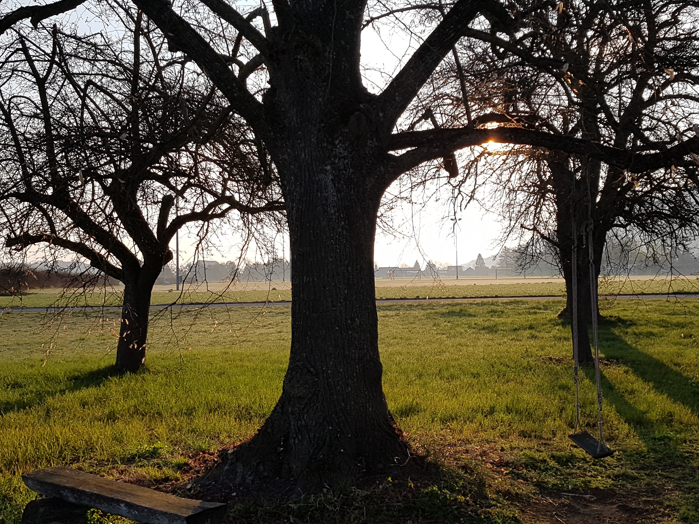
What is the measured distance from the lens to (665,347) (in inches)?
650

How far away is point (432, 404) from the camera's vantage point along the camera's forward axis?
405 inches

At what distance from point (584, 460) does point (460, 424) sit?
1.89 m

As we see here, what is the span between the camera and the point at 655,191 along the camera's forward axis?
6.44 metres

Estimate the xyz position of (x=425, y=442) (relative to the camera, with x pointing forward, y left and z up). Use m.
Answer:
(7.81, -0.87, -2.07)

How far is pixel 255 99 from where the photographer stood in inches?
242

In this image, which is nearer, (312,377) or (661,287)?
(312,377)

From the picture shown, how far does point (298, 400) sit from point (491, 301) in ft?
84.3

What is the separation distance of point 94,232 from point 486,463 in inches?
182

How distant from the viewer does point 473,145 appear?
608 cm

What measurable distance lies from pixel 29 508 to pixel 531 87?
18.5 ft

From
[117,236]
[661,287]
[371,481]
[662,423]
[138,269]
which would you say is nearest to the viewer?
[371,481]

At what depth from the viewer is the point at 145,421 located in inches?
379

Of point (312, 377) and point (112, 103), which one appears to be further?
point (112, 103)

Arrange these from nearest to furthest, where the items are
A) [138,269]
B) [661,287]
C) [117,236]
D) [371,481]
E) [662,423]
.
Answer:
[371,481] → [117,236] → [662,423] → [138,269] → [661,287]

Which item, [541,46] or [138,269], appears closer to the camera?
[541,46]

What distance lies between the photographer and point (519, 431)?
350 inches

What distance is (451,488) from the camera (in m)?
5.98

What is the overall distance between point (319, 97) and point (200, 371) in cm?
932

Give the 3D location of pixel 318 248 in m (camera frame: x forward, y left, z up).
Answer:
(5.91, 0.26, 0.12)

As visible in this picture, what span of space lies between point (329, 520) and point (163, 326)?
2141 centimetres

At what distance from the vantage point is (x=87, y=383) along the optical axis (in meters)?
13.1

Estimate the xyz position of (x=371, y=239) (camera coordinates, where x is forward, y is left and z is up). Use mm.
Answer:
(6159, -201, 205)
